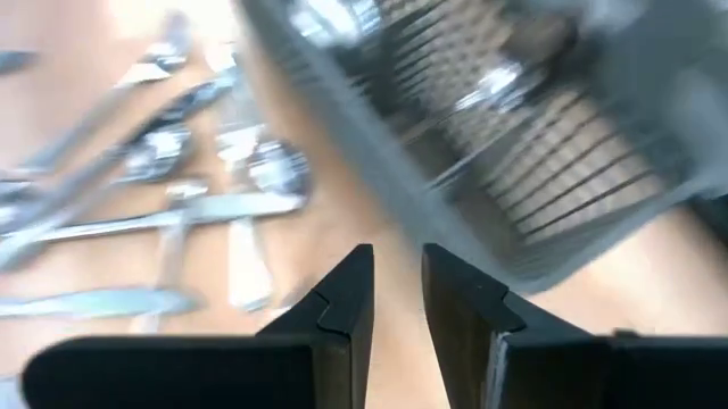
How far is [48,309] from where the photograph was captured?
0.28 m

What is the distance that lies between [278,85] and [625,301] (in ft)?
1.08

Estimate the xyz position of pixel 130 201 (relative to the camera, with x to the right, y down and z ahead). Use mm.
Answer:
(-197, 0, 310)

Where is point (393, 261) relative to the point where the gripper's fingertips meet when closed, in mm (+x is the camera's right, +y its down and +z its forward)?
(12, 27, 175)

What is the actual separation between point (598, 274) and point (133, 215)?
37.0 centimetres

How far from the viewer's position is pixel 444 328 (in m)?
0.09

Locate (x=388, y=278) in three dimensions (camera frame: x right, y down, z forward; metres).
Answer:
(0.019, 0.058, 0.280)

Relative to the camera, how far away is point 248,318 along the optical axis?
0.908 feet

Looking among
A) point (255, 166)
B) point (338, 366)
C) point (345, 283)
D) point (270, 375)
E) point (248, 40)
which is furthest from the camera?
point (248, 40)

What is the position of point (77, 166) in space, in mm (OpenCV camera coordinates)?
(-252, -32, 323)

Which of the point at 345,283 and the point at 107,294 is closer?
the point at 345,283

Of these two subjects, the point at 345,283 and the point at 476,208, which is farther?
the point at 476,208

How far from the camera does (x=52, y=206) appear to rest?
1.015 feet

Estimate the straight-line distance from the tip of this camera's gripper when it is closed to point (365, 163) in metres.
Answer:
0.21

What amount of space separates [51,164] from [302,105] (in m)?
0.23

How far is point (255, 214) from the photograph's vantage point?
29.9 centimetres

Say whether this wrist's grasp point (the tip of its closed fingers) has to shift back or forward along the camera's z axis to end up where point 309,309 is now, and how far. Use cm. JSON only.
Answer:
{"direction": "back", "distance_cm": 4.1}

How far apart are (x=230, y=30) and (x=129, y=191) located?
0.18m

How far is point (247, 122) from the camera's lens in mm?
327

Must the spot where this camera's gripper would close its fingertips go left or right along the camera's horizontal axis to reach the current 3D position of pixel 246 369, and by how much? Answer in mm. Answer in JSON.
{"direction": "left", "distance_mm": 21}

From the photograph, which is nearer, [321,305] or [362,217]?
[321,305]

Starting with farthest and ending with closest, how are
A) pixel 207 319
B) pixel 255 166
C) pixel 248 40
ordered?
pixel 248 40, pixel 255 166, pixel 207 319

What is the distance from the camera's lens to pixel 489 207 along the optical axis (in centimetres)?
28.7

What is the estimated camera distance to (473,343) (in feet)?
0.22

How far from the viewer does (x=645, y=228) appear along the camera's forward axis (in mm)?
281

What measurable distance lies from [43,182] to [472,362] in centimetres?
39.4

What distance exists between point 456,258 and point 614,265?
24.5cm
